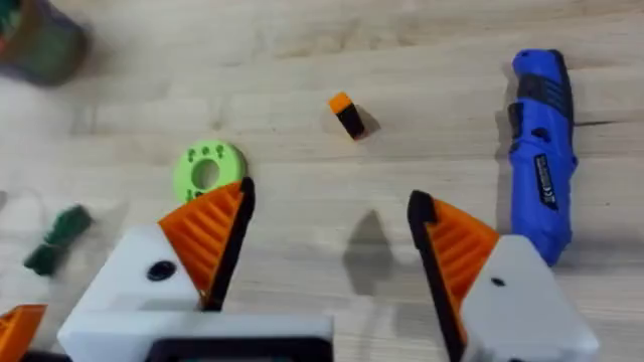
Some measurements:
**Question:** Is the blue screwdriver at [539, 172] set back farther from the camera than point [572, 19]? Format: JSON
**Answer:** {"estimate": false}

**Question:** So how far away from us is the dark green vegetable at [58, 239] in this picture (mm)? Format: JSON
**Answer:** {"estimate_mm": 468}

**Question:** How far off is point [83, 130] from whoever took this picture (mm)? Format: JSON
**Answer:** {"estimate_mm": 523}

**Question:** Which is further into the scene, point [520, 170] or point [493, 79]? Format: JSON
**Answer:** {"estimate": "point [493, 79]"}

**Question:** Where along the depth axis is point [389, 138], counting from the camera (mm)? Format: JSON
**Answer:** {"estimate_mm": 403}

